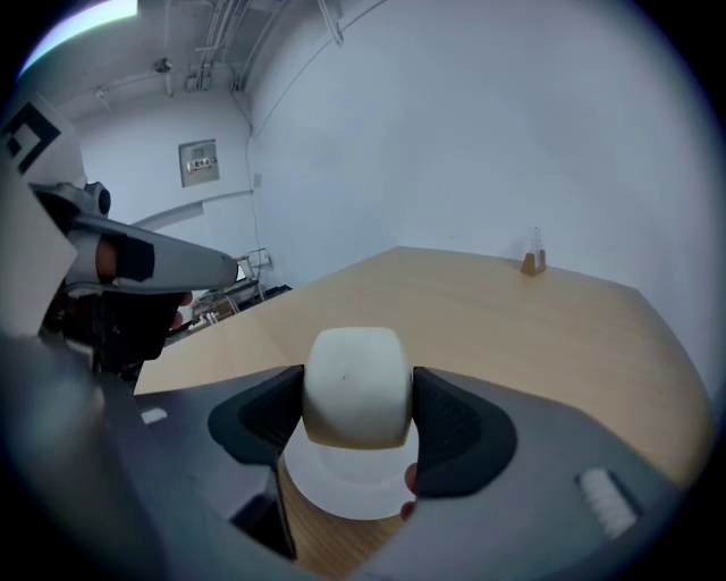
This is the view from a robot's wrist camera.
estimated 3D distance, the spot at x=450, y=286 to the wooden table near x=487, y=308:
10.8 cm
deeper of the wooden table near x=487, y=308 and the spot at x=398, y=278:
The spot at x=398, y=278
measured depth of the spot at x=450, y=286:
38.4 cm
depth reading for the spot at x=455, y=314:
29.1 cm
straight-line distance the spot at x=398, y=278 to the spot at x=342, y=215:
68.3 cm
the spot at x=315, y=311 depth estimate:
36.8 cm
